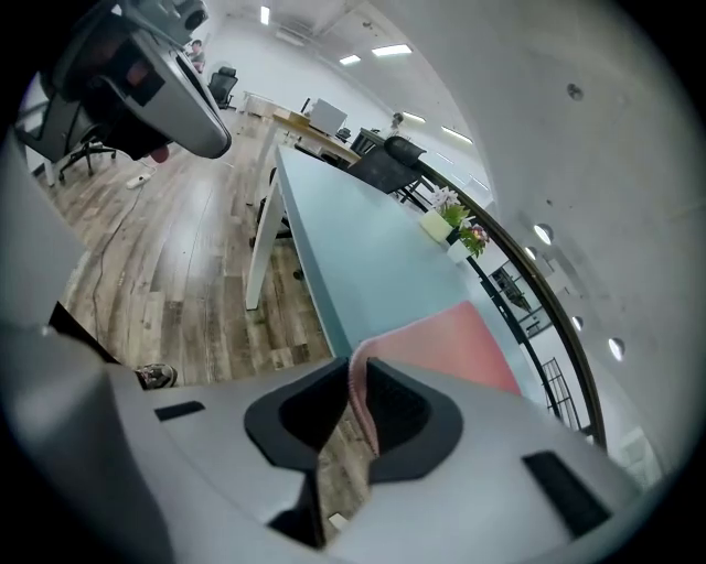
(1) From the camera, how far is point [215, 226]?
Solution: about 0.907 meters
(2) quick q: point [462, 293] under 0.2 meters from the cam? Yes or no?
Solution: no
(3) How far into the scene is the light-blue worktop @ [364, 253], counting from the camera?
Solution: about 0.209 meters
